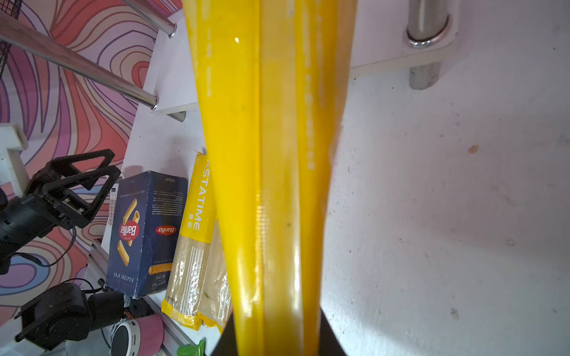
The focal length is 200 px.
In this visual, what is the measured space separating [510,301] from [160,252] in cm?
42.8

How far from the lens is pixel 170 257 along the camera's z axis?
1.183 ft

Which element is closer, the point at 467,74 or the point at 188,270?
the point at 467,74

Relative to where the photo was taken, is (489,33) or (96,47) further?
(96,47)

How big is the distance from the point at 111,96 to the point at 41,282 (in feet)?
1.790

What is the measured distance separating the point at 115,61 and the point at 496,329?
94.9cm

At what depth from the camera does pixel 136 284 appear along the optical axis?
1.046ft

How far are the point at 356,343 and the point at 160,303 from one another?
36.7 centimetres

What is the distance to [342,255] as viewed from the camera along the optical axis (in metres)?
0.227

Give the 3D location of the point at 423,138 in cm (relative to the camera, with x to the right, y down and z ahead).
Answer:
(15.4, -3.7, 20.5)

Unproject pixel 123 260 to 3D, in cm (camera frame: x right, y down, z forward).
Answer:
(-28.1, 14.7, 37.5)

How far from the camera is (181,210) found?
39.3 cm

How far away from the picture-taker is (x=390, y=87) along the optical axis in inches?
9.11

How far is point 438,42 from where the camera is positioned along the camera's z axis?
155 millimetres

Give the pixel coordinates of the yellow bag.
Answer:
[272, 153]

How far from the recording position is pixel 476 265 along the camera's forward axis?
168 millimetres

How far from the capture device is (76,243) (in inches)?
24.03

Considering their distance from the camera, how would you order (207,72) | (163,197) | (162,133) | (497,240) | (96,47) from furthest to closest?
(96,47) → (162,133) → (163,197) → (497,240) → (207,72)
